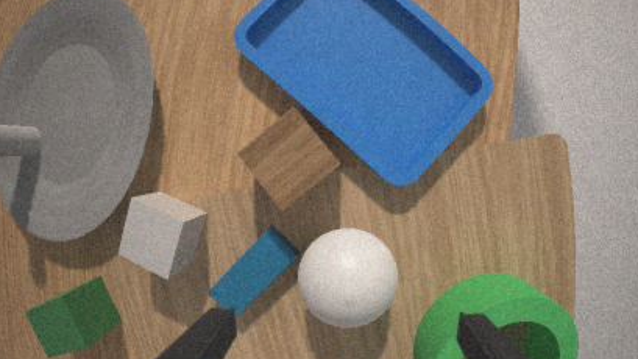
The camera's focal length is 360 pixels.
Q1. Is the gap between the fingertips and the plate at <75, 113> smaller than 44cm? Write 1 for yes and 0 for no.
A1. 1

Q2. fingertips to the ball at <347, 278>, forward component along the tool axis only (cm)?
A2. 6.2cm.

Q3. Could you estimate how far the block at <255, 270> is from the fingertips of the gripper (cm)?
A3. 11.8cm.

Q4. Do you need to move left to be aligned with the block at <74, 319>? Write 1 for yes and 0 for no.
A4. 1

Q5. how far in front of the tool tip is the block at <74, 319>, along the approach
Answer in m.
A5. 0.064m.

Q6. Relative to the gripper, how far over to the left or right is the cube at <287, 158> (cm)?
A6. 3.1cm left.

